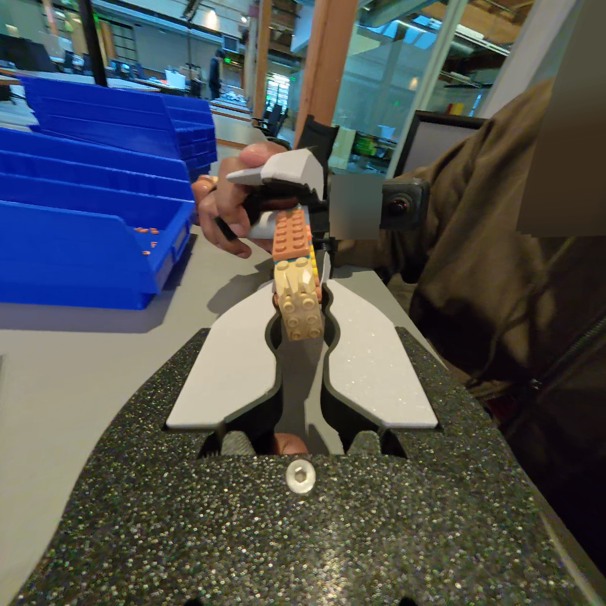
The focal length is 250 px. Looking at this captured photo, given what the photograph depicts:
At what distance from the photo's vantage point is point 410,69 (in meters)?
3.467

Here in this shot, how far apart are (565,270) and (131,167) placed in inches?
19.92

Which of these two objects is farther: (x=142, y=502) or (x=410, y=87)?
(x=410, y=87)

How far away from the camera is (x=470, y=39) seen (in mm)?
3670

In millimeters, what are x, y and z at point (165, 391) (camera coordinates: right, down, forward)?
(-38, 25, 71)

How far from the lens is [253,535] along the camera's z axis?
4.3 cm

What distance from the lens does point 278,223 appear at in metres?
0.135

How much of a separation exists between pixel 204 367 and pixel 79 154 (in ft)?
1.346

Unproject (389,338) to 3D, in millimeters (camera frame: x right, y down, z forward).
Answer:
(30, 12, 89)

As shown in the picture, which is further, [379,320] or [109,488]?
[379,320]

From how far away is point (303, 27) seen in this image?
4897 mm

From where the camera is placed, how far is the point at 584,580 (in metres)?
0.156

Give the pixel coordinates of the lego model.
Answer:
(296,278)

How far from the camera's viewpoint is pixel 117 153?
0.328 meters

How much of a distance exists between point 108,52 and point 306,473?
7807 millimetres

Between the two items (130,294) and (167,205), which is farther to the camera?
(167,205)

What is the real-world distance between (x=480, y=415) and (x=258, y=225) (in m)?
0.191

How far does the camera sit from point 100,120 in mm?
498
